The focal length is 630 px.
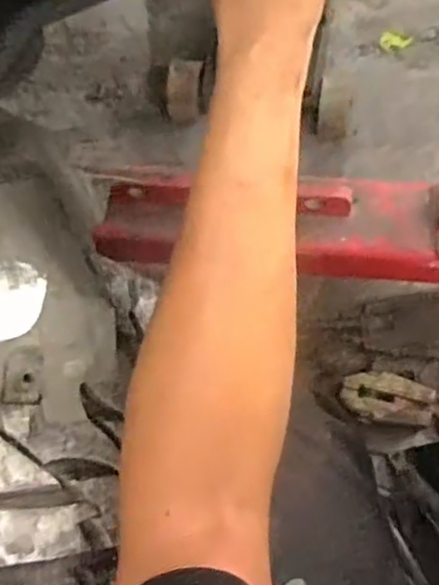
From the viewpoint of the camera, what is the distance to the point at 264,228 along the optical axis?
297mm

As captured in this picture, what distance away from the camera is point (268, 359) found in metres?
0.313

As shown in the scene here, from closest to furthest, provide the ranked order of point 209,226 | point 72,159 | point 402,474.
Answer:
1. point 209,226
2. point 402,474
3. point 72,159

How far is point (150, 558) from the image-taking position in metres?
0.304

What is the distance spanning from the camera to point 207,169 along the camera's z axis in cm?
29.0

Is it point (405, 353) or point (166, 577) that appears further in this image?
point (405, 353)

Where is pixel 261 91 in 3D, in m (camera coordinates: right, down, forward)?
(0.019, -0.087, 0.273)

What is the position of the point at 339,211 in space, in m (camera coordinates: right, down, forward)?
(0.138, -0.091, 0.702)

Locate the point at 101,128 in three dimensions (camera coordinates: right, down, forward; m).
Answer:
(-0.177, -0.253, 0.999)

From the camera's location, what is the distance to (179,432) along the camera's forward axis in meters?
0.310

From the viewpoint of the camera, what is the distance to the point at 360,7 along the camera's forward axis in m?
0.985

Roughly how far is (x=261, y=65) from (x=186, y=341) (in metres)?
0.130

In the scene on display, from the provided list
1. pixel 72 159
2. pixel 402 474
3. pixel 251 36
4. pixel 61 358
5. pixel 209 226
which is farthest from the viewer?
pixel 72 159

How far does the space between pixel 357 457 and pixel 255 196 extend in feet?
1.412

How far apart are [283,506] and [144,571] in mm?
288

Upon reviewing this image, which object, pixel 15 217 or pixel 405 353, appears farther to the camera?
pixel 405 353

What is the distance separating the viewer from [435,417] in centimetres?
80.0

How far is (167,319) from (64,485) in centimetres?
10.2

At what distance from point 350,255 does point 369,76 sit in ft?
1.362

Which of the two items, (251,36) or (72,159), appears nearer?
(251,36)

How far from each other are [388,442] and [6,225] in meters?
0.639

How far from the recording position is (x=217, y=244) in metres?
0.295

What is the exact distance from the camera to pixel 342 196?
67.3 centimetres
